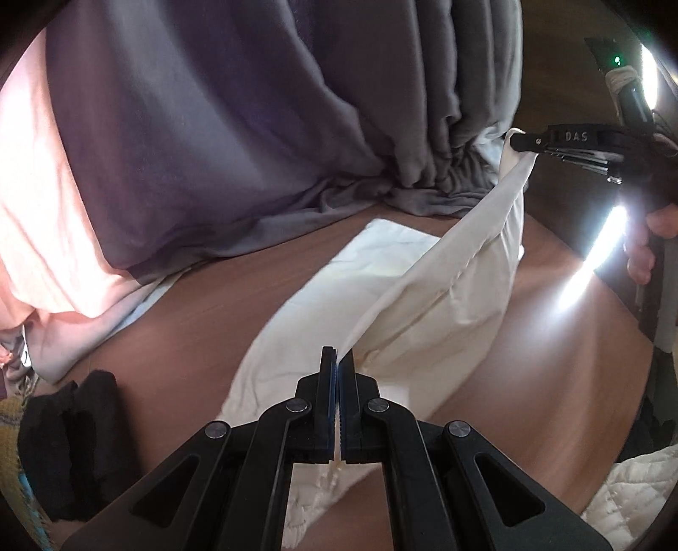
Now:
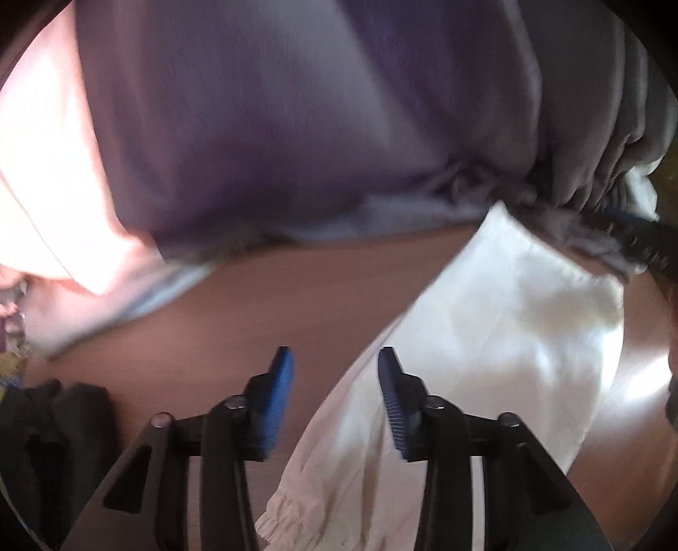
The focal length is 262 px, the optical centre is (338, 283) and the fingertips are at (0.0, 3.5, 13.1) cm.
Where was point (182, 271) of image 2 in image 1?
[152, 288]
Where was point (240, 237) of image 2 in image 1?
[187, 260]
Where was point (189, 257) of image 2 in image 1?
[156, 278]
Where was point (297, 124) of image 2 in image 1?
[205, 188]
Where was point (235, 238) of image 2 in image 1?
[184, 261]
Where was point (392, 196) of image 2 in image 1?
[277, 216]
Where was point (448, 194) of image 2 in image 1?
[317, 204]
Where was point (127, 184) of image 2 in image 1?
[112, 235]
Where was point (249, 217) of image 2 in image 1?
[190, 246]
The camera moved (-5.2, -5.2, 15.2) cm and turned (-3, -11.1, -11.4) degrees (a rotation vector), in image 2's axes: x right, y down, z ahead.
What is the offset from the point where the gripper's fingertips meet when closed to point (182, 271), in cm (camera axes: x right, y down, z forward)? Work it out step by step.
In image 1: (152, 288)
Lens distortion: too large to triangulate
Depth by eye ≈ 27.2 cm
Right of the camera ≈ -18.4 cm
Down from the camera ≈ -1.4 cm
From the fingertips = (right, down, depth) - fingertips = (-18.4, -1.4, 27.2) - (0.0, 3.5, 13.1) = (-18.4, -4.9, 14.1) cm
Between the fingers? no
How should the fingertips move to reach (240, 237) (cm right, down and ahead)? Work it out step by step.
In image 1: (187, 260)
Lens distortion: too large to triangulate
Depth by eye ≈ 27.7 cm
Right of the camera ≈ -10.9 cm
Down from the camera ≈ -5.2 cm
From the fingertips = (right, down, depth) - fingertips = (-10.9, -5.2, 27.7) - (0.0, 3.5, 13.1) = (-10.9, -8.7, 14.6) cm
Between the fingers? no
